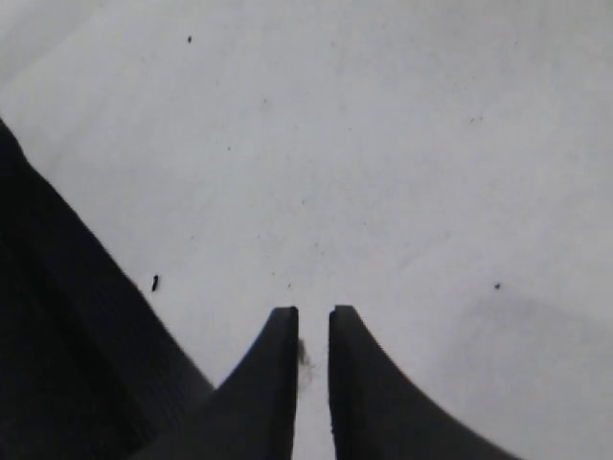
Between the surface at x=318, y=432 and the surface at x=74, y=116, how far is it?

I'd say 24.2 centimeters.

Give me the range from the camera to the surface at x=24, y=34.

About 34.5 centimeters.

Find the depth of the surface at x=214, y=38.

The surface at x=214, y=38 sits about 27.2 centimeters away.

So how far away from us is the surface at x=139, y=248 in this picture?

About 25.6 centimeters.

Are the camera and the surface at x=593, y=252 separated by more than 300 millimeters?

No

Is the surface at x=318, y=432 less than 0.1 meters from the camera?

No

